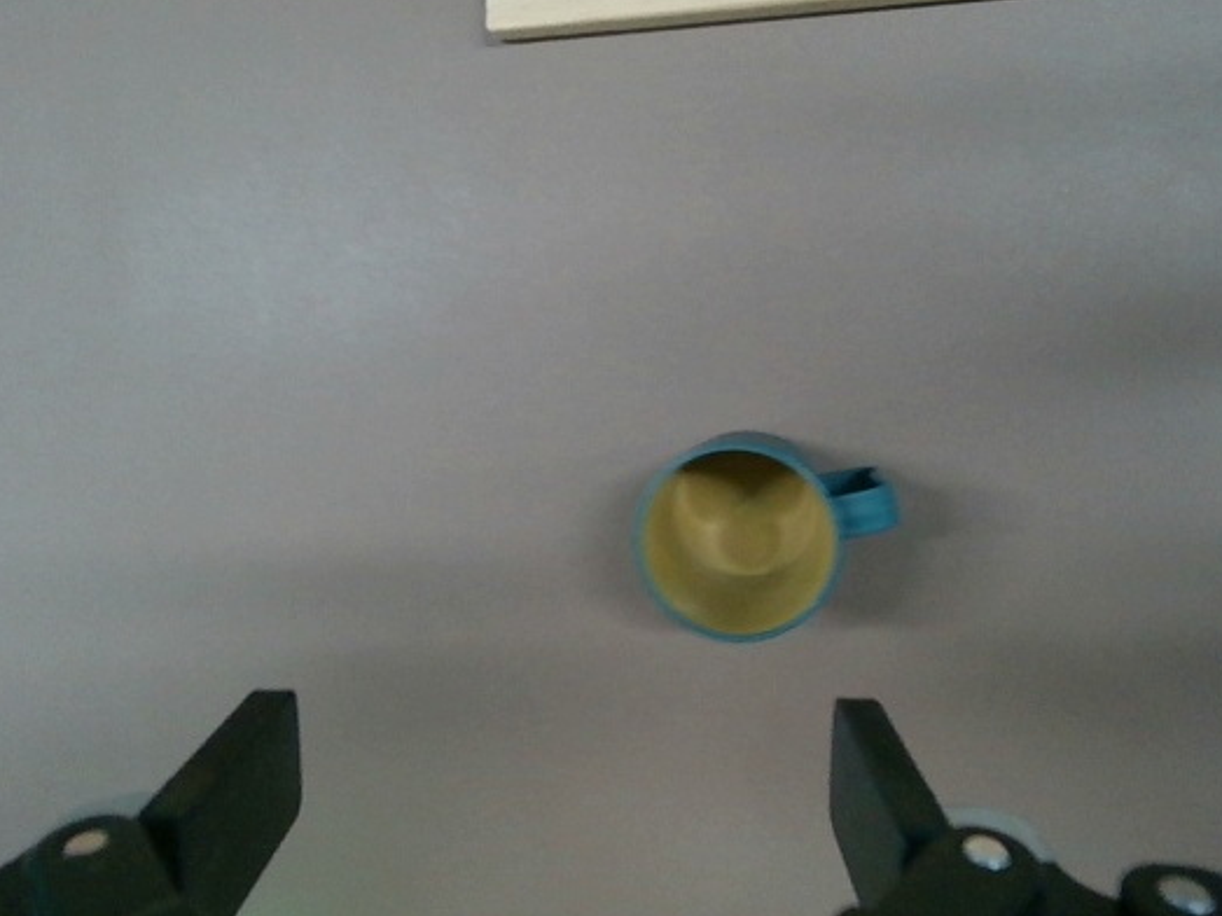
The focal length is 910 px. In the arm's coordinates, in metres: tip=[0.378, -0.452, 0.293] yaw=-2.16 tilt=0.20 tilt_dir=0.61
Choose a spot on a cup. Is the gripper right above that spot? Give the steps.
Cup: at (739, 543)
Spot straight below the gripper: (711, 519)
Offset right in the image ≈ 0.014 m
Offset up in the image ≈ -0.011 m
Image right, in the arm's axes = (cos(yaw), sin(yaw)) = (cos(-2.16), sin(-2.16)) = (-0.556, -0.831)
Image up, in the arm's axes = (-sin(yaw), cos(yaw)) = (0.831, -0.556)
Move = offset right × image right + offset up × image up = 0.014 × (-0.556, -0.831) + (-0.011) × (0.831, -0.556) = (-0.017, -0.006) m
Goal = tip + move = (0.378, -0.452) + (-0.017, -0.006) = (0.361, -0.458) m
Distance to move = √((-0.017)² + (-0.006)²) = 0.018 m
Lined up (within 0.02 m)? 0.018 < 0.02, so yes
